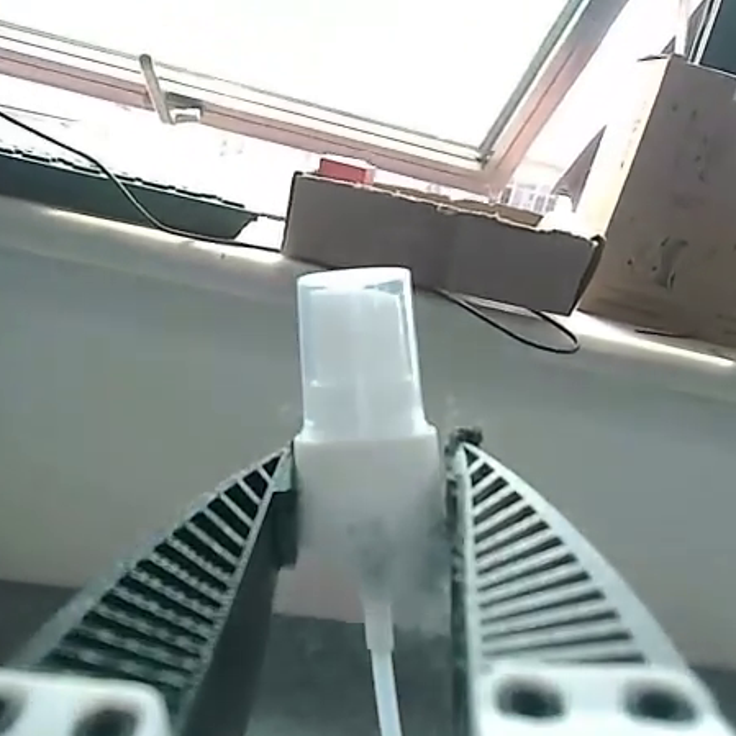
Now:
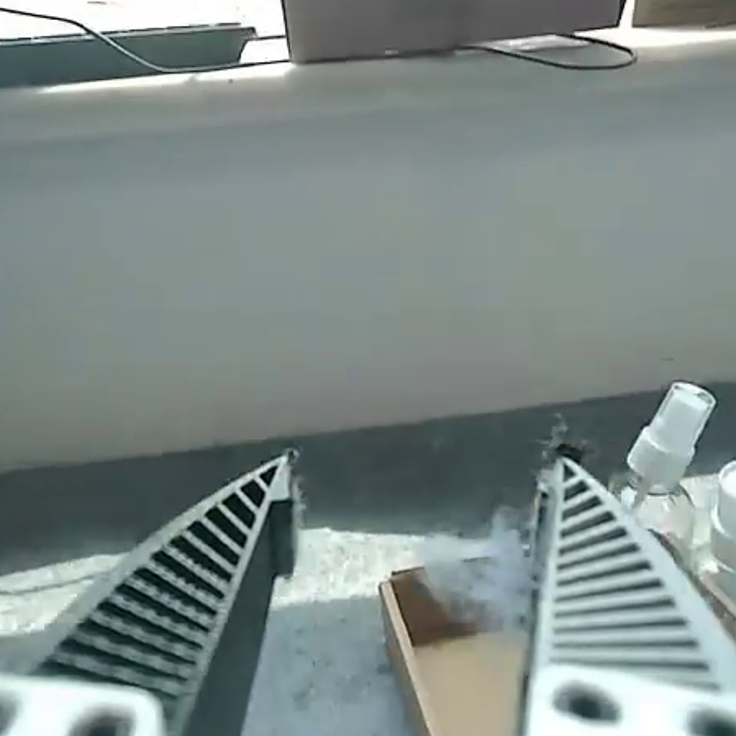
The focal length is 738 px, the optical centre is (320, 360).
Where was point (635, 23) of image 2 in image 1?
[578, 310]
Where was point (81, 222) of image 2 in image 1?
[34, 334]
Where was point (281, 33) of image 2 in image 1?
[279, 225]
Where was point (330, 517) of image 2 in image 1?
hidden
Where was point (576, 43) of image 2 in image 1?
[528, 315]
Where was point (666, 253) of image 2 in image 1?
hidden
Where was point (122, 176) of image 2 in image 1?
[90, 305]
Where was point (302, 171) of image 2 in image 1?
[262, 349]
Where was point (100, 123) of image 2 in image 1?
[88, 254]
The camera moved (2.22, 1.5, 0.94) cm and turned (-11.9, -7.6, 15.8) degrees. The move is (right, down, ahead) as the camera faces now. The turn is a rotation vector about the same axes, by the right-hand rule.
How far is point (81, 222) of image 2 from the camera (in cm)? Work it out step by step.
Match in image 1: (34, 334)
Lens distortion: small
With the camera's turn undone = (34, 334) rotated by (11.9, 7.6, -15.8) degrees = (120, 248)
Disparity in x = 120 - 81 = 39 px
Pixels from centre = 120 - 320 = -200 px
Depth = (focal length × move right - pixels from centre × move ahead) / disparity = (738 × 2.22 - (-200) × 0.94) / 39 = (1638.36 - (-188)) / 39 = 1826.36 / 39 = 46.8 cm
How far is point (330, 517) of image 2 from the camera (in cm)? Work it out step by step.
Match in image 1: hidden, so can't triangulate
Estimated depth ≈ 45.4 cm
